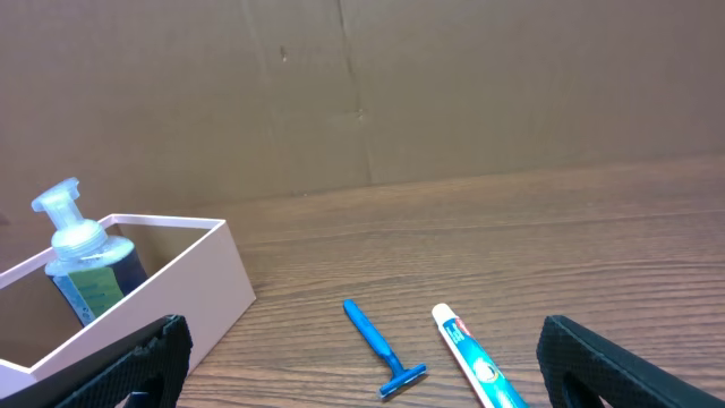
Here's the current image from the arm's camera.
The blue razor at column 403, row 375 appears at a camera distance of 28.3 centimeters.
The toothpaste tube at column 494, row 390 appears at a camera distance of 25.0 centimeters.
The gripper, to aim squarely at the blue razor at column 403, row 375, must move in the image down.
The left/right displacement of the blue razor at column 403, row 375 relative to the tool tip is 3.4 centimeters right.
